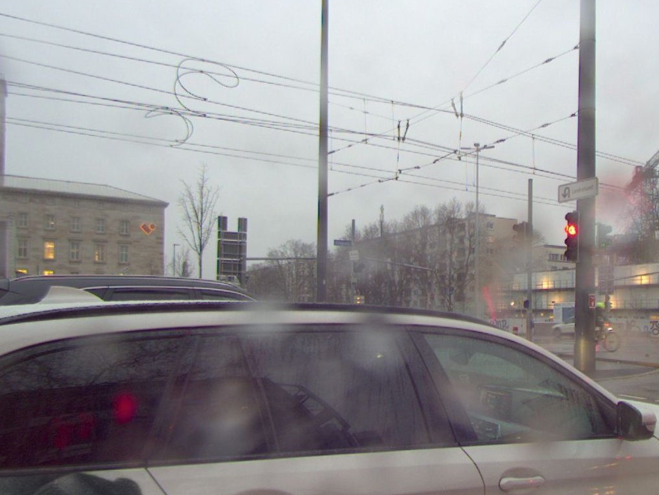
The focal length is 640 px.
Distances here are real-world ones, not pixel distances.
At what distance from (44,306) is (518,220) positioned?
13.9m

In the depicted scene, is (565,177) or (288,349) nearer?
(288,349)

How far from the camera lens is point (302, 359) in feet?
7.41

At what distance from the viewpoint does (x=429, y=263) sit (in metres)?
53.0

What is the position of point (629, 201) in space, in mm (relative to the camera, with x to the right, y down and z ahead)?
(6666, -994, 13850)

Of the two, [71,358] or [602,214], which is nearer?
[71,358]

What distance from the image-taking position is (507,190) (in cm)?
1520

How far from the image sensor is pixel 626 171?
45.5 feet

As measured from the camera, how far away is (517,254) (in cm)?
1500

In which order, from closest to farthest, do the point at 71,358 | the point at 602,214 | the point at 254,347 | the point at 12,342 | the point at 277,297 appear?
the point at 12,342, the point at 71,358, the point at 254,347, the point at 277,297, the point at 602,214

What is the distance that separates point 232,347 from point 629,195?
1379 centimetres

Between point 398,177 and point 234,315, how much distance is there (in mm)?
21576

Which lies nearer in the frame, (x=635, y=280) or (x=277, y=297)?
(x=277, y=297)

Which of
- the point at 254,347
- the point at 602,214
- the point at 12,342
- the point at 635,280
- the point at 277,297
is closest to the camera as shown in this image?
the point at 12,342

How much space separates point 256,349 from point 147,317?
359mm

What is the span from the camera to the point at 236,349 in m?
2.11

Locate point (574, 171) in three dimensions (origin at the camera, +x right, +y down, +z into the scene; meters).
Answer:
(5.60, -1.69, 14.43)

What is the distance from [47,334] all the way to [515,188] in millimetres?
14239

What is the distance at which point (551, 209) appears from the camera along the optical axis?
14827 mm

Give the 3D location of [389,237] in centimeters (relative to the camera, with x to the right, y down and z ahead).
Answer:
(221, -34, 2342)

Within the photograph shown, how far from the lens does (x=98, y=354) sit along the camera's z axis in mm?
2008

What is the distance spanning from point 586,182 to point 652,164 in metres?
1.46

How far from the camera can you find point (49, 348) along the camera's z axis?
1.90m
